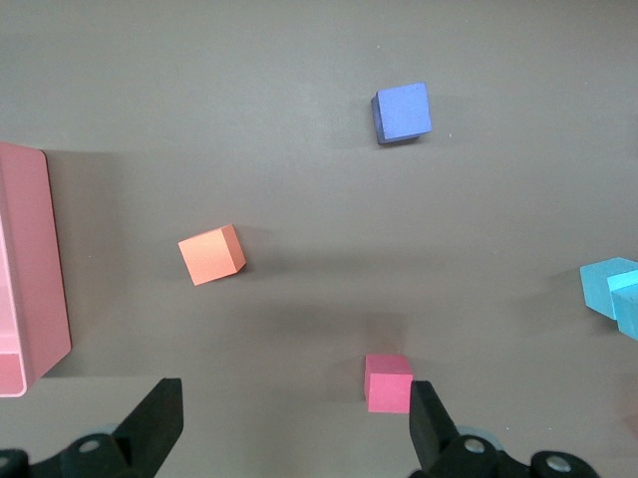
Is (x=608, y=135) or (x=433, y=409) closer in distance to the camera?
(x=433, y=409)

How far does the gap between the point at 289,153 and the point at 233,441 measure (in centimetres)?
45.5

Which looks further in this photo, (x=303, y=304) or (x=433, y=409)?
(x=303, y=304)

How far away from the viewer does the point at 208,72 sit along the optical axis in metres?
0.51

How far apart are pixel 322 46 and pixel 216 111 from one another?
6.50 inches

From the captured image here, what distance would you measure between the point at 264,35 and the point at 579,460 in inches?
21.40

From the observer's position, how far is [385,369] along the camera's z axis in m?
0.54

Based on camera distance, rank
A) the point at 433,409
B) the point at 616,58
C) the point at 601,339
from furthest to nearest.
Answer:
the point at 601,339 > the point at 616,58 > the point at 433,409

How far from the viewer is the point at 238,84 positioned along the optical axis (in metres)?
0.52

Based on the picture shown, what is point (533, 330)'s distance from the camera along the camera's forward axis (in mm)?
575

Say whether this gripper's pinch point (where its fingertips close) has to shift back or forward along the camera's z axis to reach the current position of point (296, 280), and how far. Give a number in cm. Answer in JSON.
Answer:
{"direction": "forward", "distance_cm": 39.8}

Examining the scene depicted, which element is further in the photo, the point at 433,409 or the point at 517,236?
the point at 517,236

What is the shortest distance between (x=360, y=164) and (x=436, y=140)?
0.355 ft

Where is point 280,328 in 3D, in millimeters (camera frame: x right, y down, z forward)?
(-62, 126, 575)

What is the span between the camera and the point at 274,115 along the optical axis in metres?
0.52

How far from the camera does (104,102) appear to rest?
1.705 ft

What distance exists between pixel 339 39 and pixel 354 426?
1.857ft

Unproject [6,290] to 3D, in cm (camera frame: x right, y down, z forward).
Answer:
(-46.2, 6.9, 56.1)

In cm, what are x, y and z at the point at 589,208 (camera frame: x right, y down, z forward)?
(37.9, -4.9, 54.3)

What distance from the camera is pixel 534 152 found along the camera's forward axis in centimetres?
53.0

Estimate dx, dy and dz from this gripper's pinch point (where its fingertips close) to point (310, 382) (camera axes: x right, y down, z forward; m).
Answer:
(-0.007, 0.152, 0.426)

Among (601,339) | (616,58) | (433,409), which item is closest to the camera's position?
(433,409)

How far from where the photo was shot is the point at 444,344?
22.79 inches

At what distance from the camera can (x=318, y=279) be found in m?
0.56

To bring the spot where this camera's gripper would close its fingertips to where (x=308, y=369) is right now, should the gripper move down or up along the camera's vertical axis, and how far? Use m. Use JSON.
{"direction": "down", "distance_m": 0.130}

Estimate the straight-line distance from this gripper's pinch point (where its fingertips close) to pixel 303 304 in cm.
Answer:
40.6

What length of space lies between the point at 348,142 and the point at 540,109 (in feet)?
0.87
